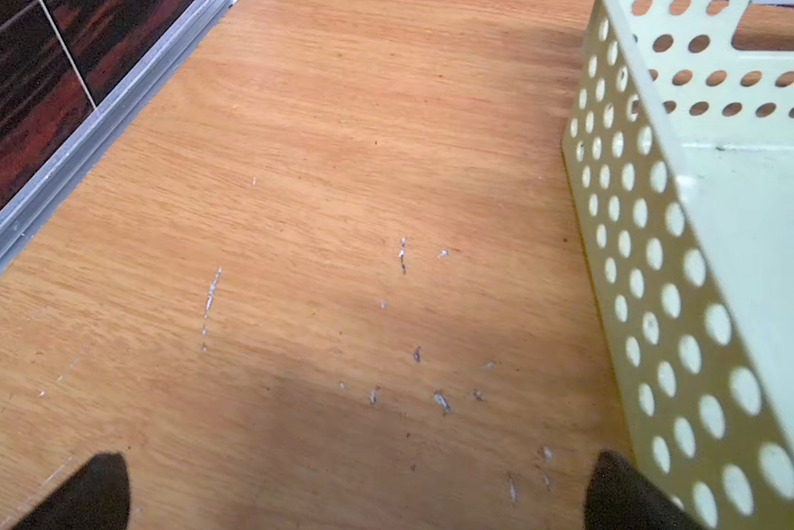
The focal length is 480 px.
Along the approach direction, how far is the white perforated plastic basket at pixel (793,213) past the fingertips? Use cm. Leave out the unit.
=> 12.6
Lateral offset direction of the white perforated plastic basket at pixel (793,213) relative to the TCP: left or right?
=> right
